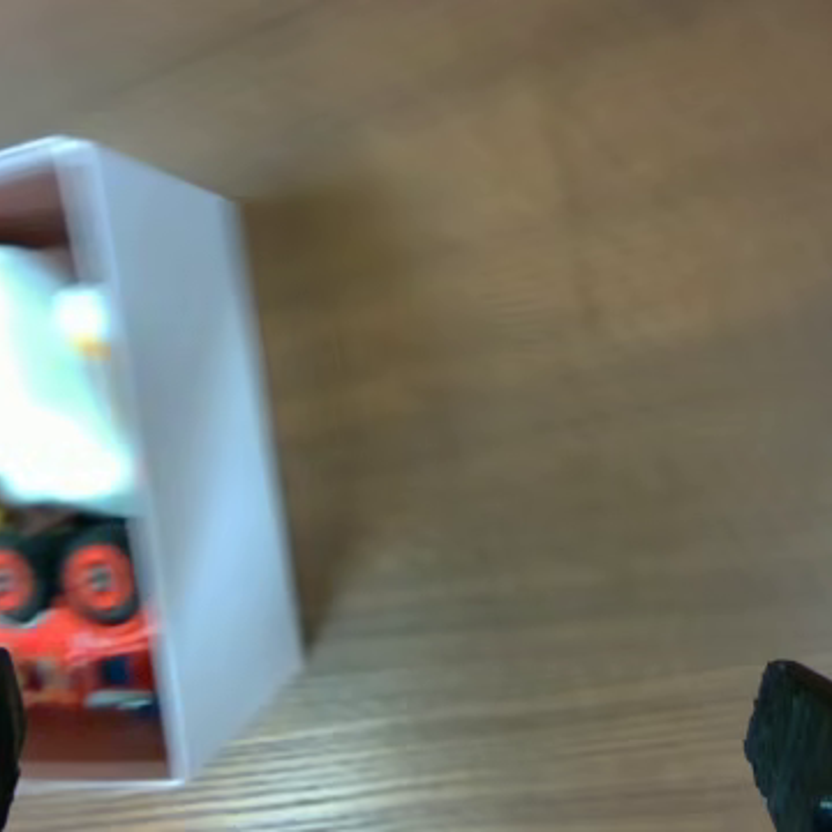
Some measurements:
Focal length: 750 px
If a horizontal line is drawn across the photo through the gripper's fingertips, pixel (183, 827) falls below it.
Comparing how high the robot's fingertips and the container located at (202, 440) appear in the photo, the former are lower.
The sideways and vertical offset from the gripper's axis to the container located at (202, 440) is 6.6 centimeters left and 3.9 centimeters down.
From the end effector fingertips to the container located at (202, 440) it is 16.6 centimeters.
